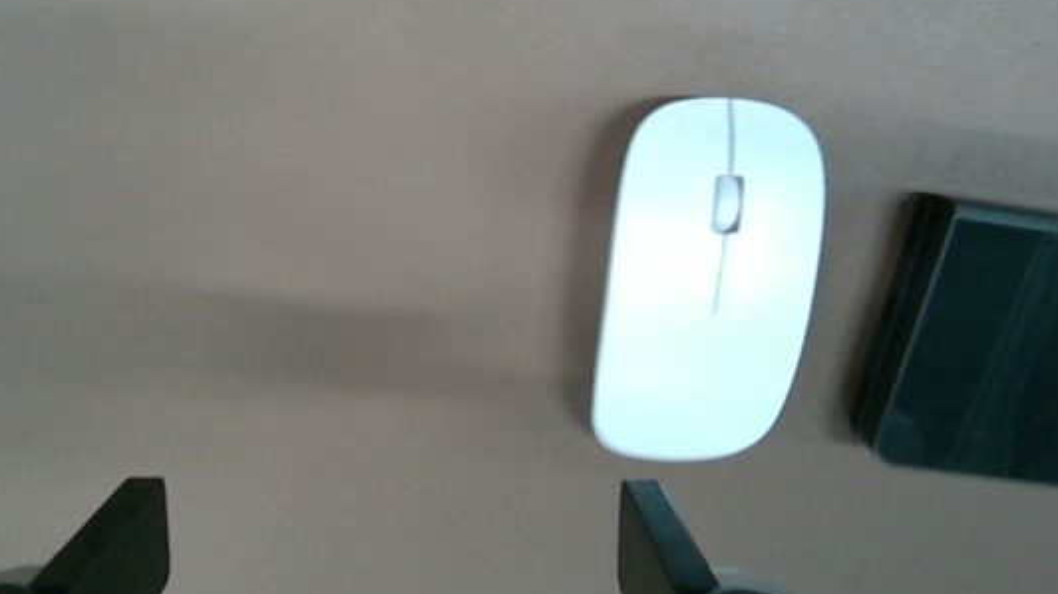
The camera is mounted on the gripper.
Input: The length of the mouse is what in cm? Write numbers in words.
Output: ten centimetres
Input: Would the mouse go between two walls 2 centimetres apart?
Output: no
